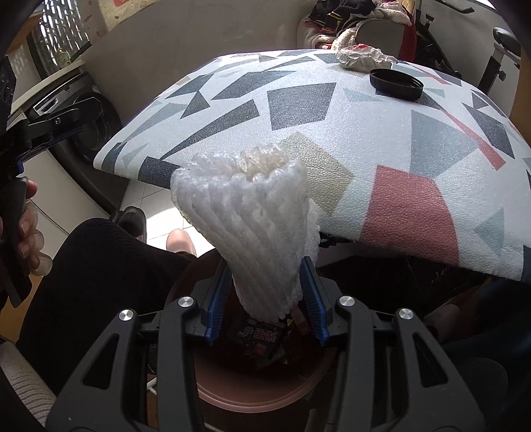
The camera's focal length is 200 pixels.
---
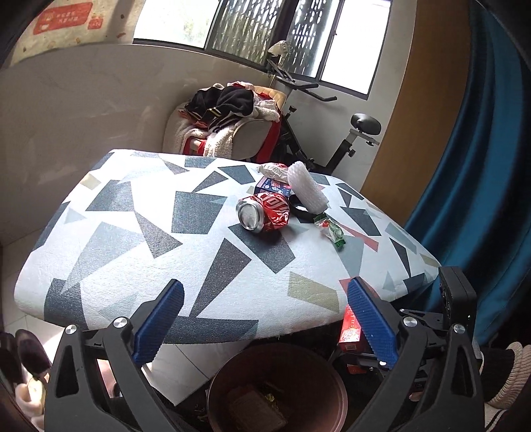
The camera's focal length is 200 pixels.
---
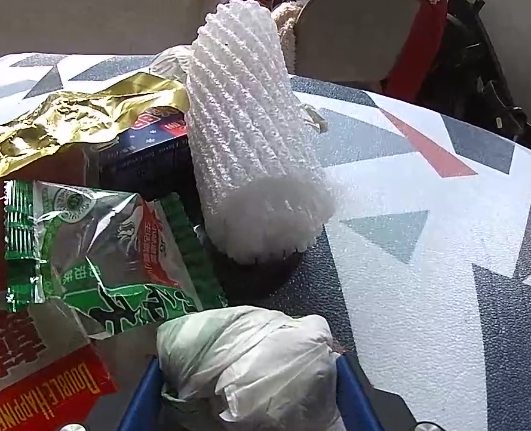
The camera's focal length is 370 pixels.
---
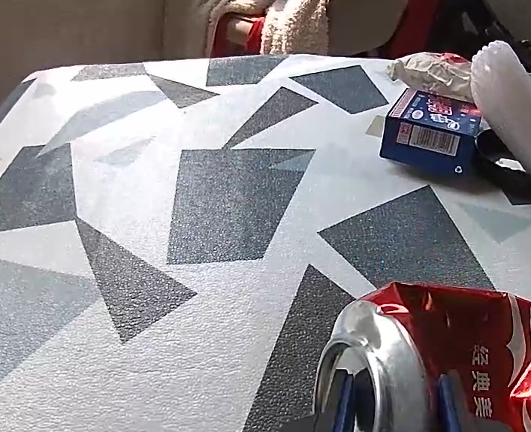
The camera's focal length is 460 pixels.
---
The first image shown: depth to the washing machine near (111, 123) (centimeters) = 92.8
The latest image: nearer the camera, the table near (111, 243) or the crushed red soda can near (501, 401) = crushed red soda can
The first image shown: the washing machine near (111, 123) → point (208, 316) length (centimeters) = 142.3
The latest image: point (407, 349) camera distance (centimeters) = 10.3
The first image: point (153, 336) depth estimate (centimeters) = 6.1
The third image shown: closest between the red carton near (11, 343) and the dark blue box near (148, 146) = red carton
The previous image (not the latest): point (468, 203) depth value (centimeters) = 25.2
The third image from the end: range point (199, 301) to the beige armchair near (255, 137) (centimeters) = 100.2
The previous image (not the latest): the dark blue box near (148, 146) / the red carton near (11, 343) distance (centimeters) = 12.6
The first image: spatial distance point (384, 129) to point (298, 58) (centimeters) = 37.4
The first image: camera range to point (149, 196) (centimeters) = 97.7
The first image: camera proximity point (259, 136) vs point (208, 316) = point (208, 316)
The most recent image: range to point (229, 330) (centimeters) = 25.2
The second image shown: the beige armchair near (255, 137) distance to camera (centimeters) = 106.4
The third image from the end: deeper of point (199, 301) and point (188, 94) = point (188, 94)
